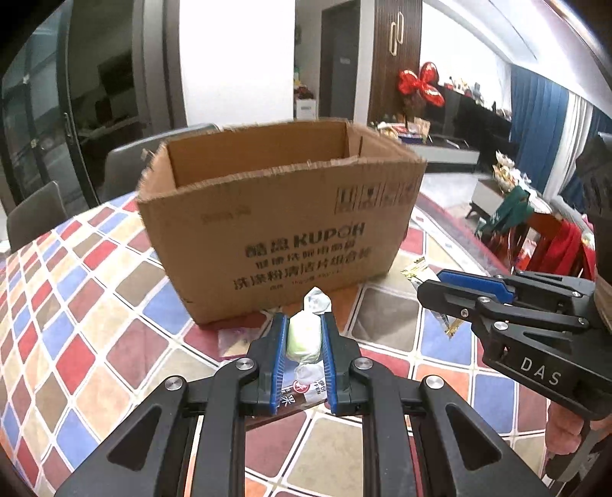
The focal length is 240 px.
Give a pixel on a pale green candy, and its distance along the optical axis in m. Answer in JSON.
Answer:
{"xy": [303, 338], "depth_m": 0.114}

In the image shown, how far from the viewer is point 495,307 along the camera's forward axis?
0.088 metres

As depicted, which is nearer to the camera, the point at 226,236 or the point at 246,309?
the point at 226,236

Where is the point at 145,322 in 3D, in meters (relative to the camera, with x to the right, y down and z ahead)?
(-0.181, 0.072, 0.219)

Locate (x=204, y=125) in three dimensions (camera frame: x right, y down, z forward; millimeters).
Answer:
(-265, -362, 519)

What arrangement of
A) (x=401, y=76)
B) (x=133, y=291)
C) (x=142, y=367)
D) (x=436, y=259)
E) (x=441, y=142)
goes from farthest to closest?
(x=441, y=142), (x=401, y=76), (x=436, y=259), (x=133, y=291), (x=142, y=367)

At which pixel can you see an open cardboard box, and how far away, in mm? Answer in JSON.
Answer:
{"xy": [283, 229], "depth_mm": 170}

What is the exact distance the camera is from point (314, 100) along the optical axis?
286.7cm

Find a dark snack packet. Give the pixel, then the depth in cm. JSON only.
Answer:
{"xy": [302, 394], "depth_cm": 16.7}

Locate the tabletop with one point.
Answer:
(96,306)

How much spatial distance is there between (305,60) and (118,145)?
300.7cm

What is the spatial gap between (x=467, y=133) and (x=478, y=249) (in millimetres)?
3499

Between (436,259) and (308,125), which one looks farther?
(436,259)

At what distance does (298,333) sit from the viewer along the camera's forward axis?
116 millimetres

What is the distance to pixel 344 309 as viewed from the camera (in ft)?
0.796

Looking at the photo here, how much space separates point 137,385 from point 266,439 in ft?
0.449

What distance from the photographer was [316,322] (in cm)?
12.0

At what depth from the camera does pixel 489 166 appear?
9.151 feet

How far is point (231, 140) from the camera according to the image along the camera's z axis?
0.772 ft

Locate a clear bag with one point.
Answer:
(237,338)

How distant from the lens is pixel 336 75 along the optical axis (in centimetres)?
235.5

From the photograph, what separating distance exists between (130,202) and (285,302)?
0.455 meters
